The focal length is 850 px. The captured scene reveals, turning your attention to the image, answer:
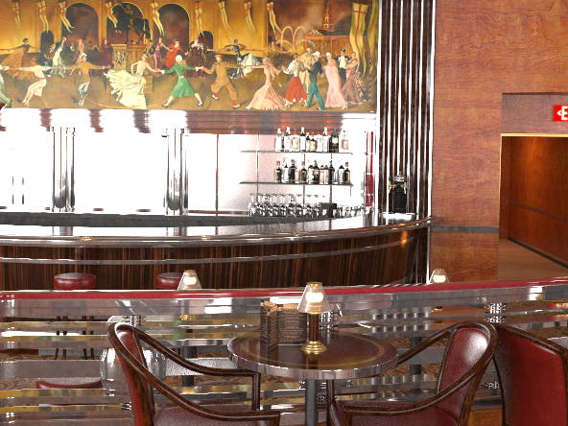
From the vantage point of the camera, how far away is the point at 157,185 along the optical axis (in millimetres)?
10434

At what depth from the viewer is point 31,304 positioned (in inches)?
133

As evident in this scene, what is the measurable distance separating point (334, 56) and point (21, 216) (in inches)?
165

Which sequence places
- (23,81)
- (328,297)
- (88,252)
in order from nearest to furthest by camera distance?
(328,297) → (88,252) → (23,81)

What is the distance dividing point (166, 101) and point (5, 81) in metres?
2.00

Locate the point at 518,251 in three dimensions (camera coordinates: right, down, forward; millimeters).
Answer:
(4019, 658, 14955)

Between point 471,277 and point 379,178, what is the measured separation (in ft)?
5.05

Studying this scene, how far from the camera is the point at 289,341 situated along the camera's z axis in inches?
129

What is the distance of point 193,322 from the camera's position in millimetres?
3545

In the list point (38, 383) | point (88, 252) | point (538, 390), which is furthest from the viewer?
point (88, 252)

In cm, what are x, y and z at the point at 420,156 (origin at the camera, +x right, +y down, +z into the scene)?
(156, -65, 986)

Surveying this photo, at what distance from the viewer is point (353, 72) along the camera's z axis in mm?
10064

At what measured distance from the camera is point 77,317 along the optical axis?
24.4 ft

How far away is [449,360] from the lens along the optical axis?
3.46 m

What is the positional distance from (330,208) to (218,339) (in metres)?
6.57

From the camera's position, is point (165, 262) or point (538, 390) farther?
point (165, 262)

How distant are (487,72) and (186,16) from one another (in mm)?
3564

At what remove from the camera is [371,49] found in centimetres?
1004

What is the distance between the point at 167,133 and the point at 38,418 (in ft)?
23.2

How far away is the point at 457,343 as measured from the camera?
3.45 meters

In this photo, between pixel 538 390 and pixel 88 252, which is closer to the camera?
pixel 538 390

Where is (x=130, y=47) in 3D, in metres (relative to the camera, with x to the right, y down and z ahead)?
(-1.85, -1.99, 10.08)
